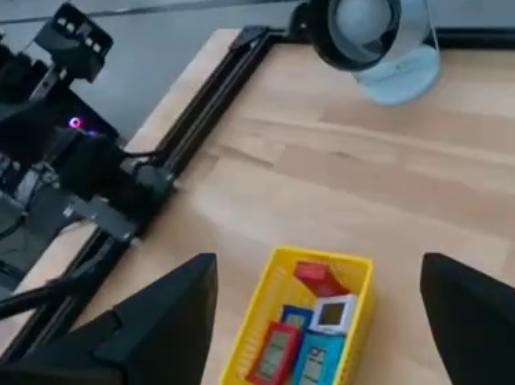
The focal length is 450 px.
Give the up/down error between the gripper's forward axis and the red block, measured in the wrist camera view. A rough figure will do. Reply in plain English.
Target offset 167 mm down.
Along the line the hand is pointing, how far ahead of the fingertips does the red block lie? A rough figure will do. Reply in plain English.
Roughly 275 mm.
